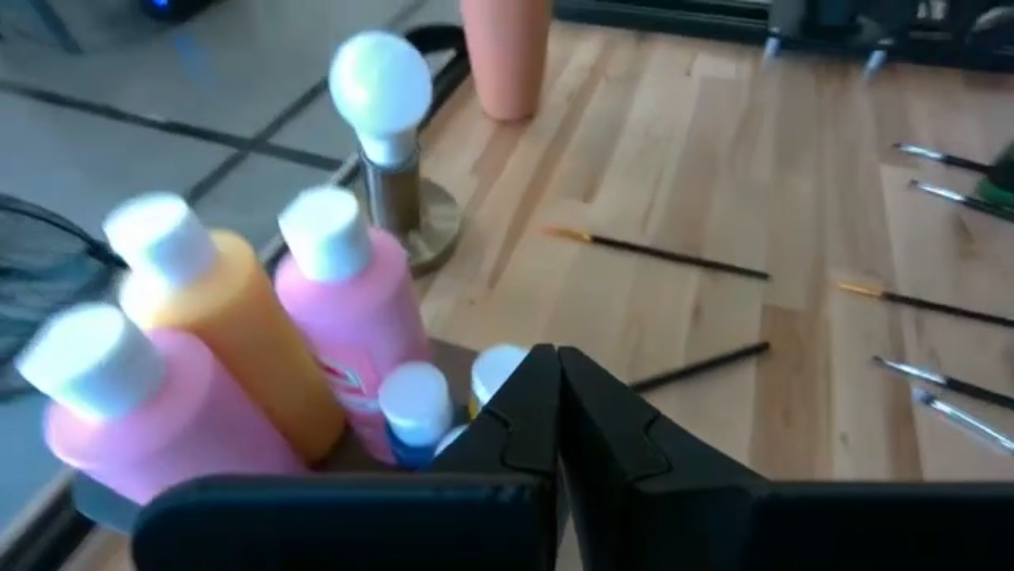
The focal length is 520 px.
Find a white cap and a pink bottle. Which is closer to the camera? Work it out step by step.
White cap: pixel (89, 362), depth ≈ 13.9 cm
Pink bottle: pixel (343, 276), depth ≈ 18.4 cm
Comparison: 13.9 < 18.4
Answer: white cap
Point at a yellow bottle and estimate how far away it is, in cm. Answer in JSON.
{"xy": [195, 287], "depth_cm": 18.5}
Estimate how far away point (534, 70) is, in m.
0.468
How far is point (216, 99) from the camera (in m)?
2.268
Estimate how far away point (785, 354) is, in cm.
32.3
